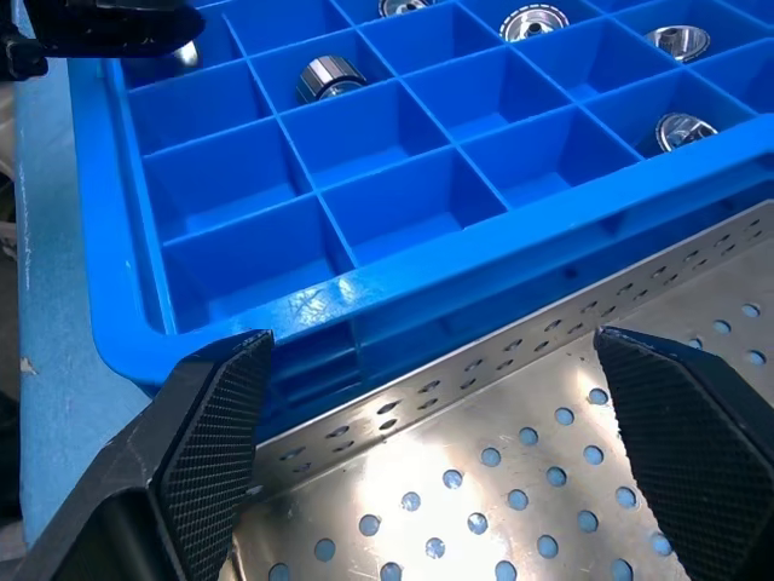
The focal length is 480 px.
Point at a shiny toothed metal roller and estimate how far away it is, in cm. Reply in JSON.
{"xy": [329, 78], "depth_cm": 22.1}
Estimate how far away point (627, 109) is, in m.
0.21
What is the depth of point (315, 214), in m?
0.18
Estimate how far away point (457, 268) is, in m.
0.13
